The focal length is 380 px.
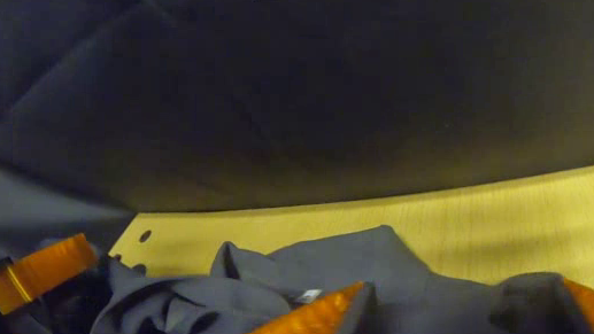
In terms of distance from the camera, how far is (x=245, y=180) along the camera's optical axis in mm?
350

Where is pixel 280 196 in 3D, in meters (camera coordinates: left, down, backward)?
(0.017, 0.033, -0.369)

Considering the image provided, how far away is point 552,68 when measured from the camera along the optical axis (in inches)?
6.19

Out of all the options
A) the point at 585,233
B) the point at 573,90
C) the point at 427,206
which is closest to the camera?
the point at 573,90

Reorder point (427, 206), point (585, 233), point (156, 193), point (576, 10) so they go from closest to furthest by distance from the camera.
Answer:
point (576, 10), point (585, 233), point (427, 206), point (156, 193)

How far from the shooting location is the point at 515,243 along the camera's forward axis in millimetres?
231

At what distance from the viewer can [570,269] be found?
187 mm

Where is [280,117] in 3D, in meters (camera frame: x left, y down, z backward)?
(0.012, -0.037, -0.251)

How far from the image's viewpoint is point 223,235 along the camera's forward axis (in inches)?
17.10

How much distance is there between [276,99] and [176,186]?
0.225 meters

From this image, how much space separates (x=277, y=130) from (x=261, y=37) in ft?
0.290

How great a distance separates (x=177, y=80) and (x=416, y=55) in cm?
15.9

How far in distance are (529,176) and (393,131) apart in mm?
129

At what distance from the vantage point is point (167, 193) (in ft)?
1.432

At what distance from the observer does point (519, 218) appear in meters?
0.244

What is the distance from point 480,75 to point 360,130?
0.305ft

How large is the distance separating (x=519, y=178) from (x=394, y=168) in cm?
10.8

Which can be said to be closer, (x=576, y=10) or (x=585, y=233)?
(x=576, y=10)

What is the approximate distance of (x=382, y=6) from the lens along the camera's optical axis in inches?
6.17

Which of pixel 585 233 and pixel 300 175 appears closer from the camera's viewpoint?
pixel 585 233

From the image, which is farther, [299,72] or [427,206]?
[427,206]

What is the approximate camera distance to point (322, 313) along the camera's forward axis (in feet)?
0.433

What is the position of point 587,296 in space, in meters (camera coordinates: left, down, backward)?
(-0.098, 0.059, -0.096)
